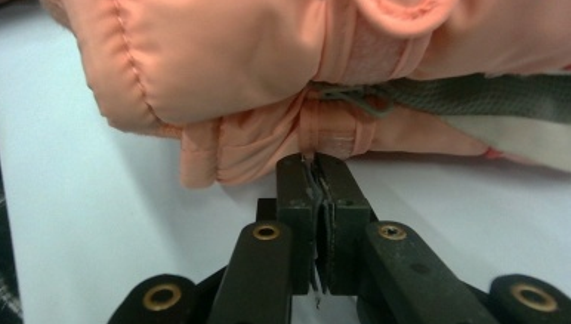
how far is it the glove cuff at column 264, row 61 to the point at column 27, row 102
about 6.4 inches

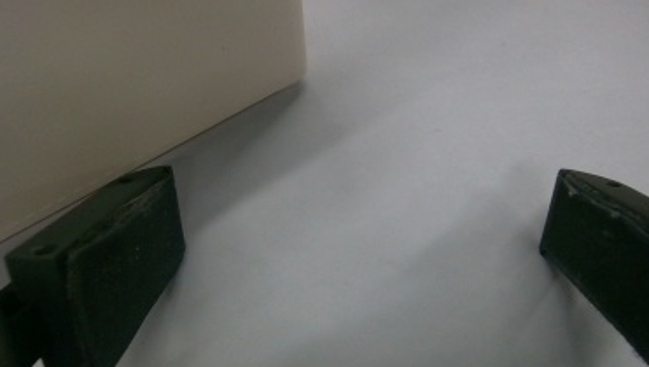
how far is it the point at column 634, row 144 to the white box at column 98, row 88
about 5.5 inches

